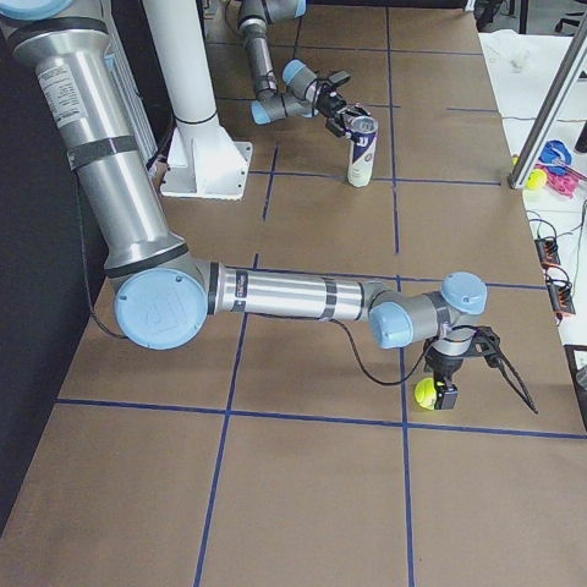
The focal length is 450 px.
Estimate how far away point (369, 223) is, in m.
1.348
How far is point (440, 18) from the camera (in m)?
2.090
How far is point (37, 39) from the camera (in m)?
0.517
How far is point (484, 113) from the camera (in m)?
1.666
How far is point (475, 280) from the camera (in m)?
0.756
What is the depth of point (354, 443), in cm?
98.4
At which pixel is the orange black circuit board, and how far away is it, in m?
(547, 247), 1.381 m
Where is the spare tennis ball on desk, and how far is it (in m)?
(536, 179), 1.545 m
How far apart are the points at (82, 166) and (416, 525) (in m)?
0.857
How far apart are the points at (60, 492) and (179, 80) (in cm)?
100.2
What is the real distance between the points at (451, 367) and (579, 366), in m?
0.460
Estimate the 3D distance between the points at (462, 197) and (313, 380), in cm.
77.1
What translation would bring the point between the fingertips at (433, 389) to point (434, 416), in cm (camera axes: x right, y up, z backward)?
1.2, -6.8, -3.5
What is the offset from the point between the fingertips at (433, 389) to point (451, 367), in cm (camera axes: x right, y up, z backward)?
0.3, 7.0, 12.1
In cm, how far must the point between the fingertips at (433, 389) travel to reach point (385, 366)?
14.0
